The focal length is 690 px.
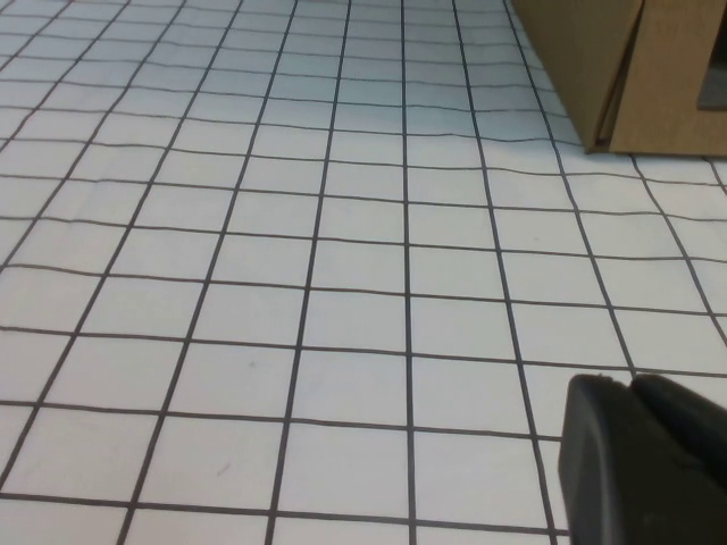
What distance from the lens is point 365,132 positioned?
44.1cm

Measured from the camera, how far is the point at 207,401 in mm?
270

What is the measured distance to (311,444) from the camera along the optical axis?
0.26 meters

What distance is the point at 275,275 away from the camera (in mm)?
330

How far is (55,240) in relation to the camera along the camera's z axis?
0.34 meters

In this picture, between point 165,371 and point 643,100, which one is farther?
point 643,100

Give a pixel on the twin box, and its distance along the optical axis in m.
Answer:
(670, 80), 0.397 m

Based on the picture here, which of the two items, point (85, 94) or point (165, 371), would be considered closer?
point (165, 371)

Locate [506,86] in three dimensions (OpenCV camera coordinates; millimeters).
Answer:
(101, -139, 501)

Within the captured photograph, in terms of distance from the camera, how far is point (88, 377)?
0.28 metres

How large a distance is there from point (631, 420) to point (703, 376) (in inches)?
8.79

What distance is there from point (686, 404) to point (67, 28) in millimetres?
568

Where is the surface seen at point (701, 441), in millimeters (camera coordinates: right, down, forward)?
(44, 21, 91)

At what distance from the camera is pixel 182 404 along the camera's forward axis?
26.9 centimetres

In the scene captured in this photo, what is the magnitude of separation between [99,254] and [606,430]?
0.959 ft

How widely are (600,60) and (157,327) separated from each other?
11.79 inches

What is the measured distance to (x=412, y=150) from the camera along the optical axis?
42.6cm

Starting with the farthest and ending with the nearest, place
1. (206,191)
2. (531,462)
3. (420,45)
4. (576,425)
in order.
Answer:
1. (420,45)
2. (206,191)
3. (531,462)
4. (576,425)
